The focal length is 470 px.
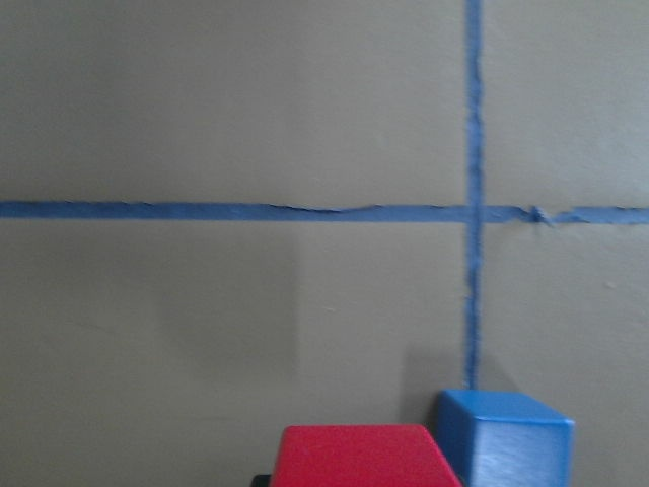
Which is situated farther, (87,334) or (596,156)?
(596,156)

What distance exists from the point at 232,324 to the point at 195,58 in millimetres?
150

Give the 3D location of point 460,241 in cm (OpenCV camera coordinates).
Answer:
(7.8, -0.2, 26.9)

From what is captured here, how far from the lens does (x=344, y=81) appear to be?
0.27 meters

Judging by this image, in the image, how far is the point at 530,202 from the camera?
0.895ft

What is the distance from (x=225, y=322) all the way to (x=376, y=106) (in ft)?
0.49

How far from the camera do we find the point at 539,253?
27.2cm

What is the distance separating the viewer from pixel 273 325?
0.26 metres

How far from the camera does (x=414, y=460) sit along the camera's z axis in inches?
5.51

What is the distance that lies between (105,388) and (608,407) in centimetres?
28.3

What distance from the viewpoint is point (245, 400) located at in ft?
0.85

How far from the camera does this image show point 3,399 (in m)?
0.25

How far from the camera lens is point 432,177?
27.0cm

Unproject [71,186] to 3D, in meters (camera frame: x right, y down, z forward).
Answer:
(-0.139, -0.033, 0.259)

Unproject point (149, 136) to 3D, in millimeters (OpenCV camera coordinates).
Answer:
(-97, -61, 262)

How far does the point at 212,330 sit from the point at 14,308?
0.11 metres

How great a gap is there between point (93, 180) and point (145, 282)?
0.208ft

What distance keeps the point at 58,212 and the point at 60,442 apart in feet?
0.41

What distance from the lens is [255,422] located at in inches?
10.19
